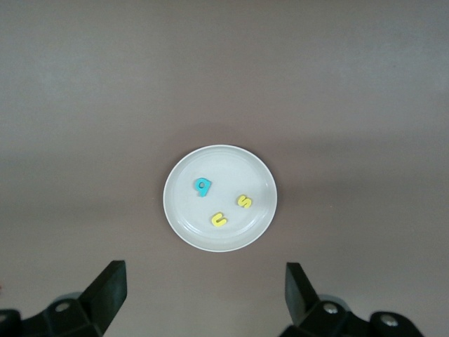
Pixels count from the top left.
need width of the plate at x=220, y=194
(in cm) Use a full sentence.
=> From the image, the width of the plate at x=220, y=194 is estimated at 19.7 centimeters.
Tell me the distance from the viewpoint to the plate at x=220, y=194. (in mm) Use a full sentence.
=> The plate at x=220, y=194 is at a depth of 490 millimeters.
